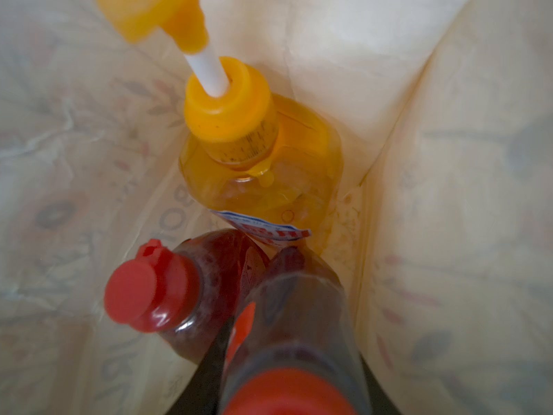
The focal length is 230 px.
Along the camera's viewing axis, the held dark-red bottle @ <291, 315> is 6.9 centimetres out.
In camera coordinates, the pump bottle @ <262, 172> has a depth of 9.5 centimetres.
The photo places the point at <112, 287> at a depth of 7.9 centimetres.
